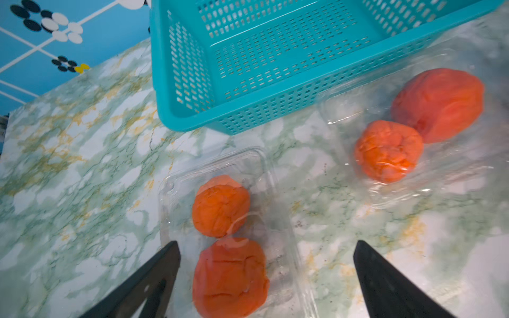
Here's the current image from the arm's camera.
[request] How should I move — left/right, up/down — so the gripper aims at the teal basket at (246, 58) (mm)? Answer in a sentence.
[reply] Before approaching the teal basket at (246, 58), the arm must first move 30 mm to the left and 79 mm up.
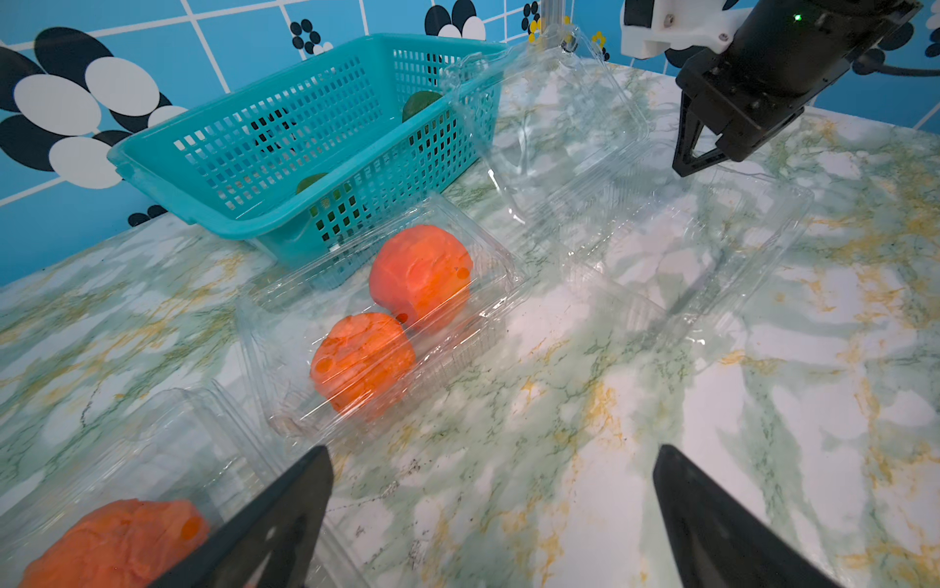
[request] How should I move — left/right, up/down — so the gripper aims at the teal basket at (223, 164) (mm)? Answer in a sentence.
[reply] Before approaching the teal basket at (223, 164), the arm must first move 299 mm to the left and 25 mm up.
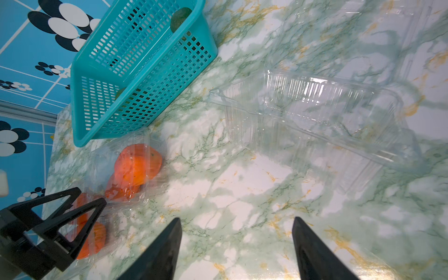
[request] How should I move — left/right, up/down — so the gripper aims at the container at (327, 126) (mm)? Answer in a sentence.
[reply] Before approaching the container at (327, 126), the arm must first move 129 mm to the right and 3 mm up.
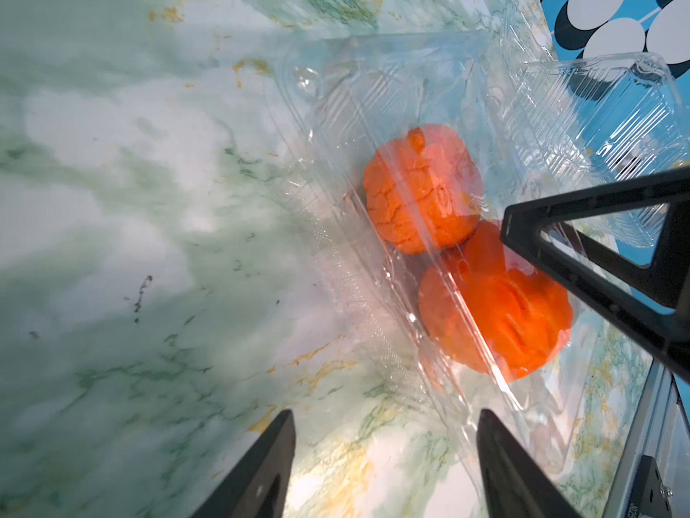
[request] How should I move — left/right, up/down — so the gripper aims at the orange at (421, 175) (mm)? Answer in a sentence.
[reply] Before approaching the orange at (421, 175), the arm must first move 19 mm to the right and 55 mm up.
